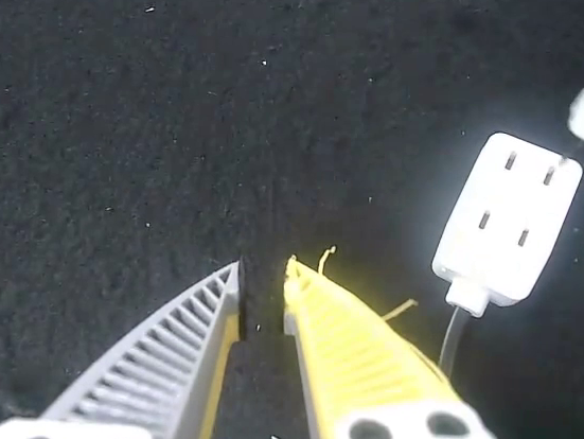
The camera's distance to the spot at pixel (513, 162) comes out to 154 millimeters.
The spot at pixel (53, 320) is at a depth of 174 millimeters.
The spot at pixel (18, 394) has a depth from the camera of 165 millimeters.
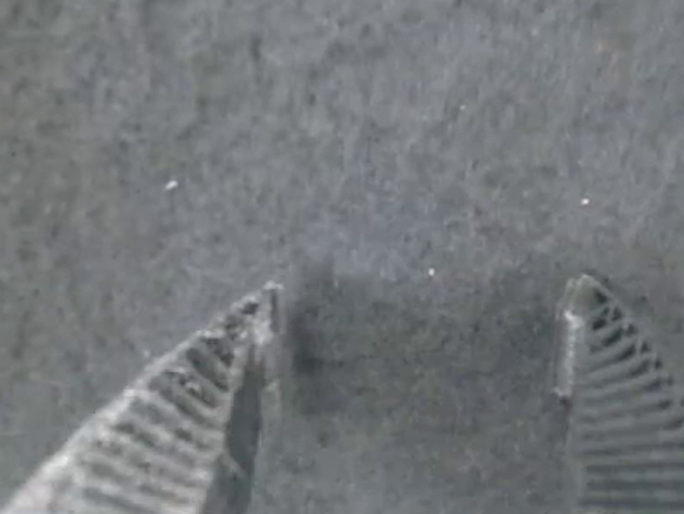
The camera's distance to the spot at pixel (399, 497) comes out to 131 millimeters.
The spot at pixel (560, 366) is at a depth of 117 millimeters.
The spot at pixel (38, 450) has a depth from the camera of 133 millimeters.
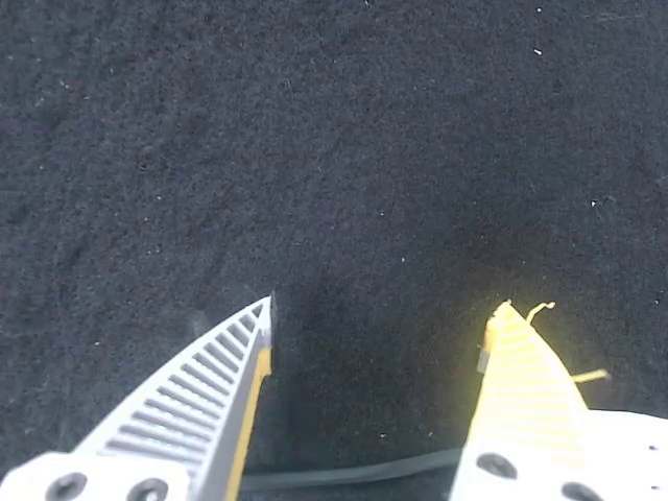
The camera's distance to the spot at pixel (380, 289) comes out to 163 millimeters.
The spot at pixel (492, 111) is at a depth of 186 millimeters.
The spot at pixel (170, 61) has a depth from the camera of 163 millimeters.
